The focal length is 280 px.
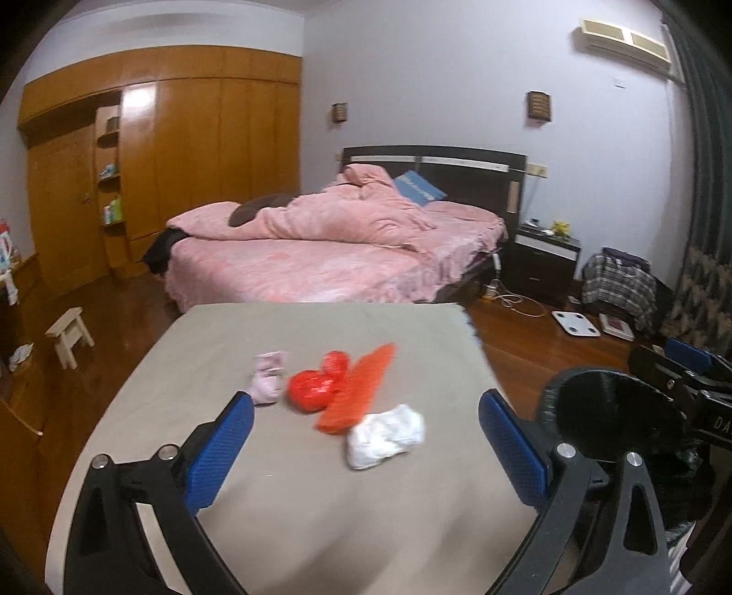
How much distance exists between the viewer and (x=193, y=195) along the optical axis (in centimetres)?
242.1

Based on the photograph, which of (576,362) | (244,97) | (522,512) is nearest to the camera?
(522,512)

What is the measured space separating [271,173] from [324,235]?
2.607 m

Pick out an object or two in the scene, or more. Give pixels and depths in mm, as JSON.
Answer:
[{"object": "grey table", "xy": [293, 504], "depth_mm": 209}, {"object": "orange wrapper", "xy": [357, 389], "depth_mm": 304}, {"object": "white wad", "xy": [384, 437], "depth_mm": 249}, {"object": "pink scrap", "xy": [268, 378], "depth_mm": 324}]

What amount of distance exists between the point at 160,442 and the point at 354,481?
0.776ft

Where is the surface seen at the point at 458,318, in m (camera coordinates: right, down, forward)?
(0.179, 0.013, 0.523)

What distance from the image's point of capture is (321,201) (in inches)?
46.36

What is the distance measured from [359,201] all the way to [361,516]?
1149mm

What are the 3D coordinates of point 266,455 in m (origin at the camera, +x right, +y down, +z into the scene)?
(-0.105, 0.151, 0.255)

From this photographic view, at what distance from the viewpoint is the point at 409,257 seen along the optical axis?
104.1 centimetres

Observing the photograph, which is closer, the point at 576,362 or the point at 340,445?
the point at 340,445

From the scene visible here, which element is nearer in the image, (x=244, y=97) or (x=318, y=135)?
(x=244, y=97)

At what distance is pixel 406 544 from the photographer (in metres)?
0.175

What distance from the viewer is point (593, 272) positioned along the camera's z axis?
1.462 m

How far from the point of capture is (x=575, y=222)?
5.312 feet

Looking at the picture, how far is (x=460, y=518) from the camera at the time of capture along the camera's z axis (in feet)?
0.633

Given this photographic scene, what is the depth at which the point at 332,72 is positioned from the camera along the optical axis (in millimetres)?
2423

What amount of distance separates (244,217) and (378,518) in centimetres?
138.5
